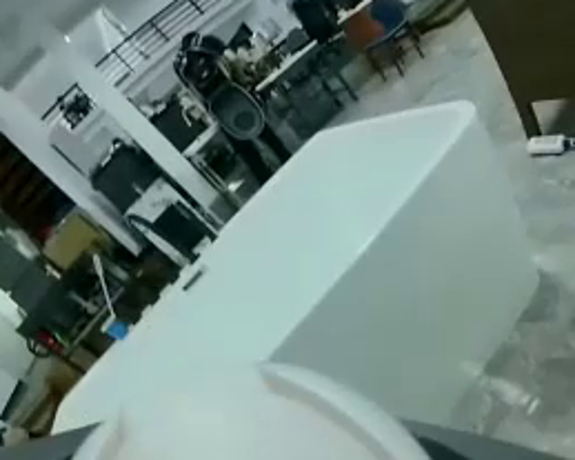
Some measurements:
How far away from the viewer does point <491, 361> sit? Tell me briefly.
78.9 centimetres from the camera.
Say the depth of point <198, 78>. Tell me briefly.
Somewhere near 232.3 centimetres.
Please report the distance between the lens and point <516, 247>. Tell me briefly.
I'd estimate 76.9 centimetres.
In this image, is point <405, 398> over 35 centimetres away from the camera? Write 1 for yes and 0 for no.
1
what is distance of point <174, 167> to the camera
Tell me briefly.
306.7 centimetres from the camera.
